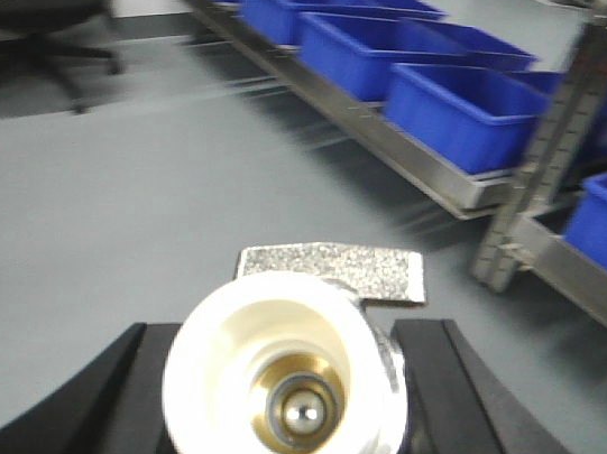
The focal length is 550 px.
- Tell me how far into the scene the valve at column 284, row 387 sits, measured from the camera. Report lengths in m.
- 0.11 meters.
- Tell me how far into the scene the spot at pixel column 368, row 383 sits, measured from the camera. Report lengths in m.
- 0.10 meters.
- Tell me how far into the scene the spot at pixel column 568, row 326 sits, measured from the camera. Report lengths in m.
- 1.58 meters.
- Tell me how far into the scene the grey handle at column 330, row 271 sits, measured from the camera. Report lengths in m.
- 0.13 meters.
